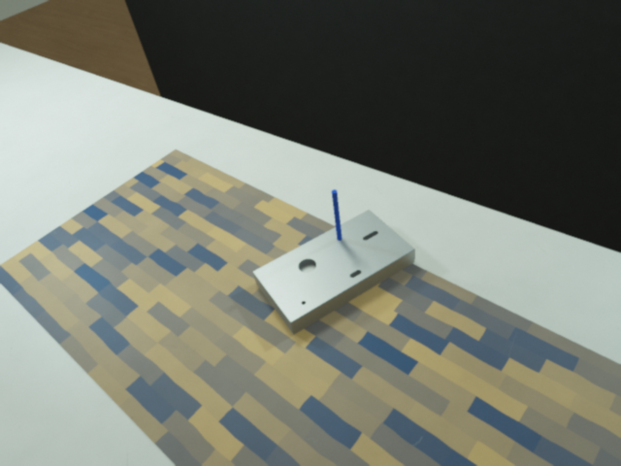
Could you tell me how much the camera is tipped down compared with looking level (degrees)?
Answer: 45 degrees
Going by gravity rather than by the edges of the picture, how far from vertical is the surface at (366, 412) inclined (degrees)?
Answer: 90 degrees
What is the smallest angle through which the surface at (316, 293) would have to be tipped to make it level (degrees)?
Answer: 0 degrees
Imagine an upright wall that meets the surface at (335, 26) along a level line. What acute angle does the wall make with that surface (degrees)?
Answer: 0 degrees
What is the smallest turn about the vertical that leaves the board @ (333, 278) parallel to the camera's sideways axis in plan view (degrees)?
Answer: 32 degrees
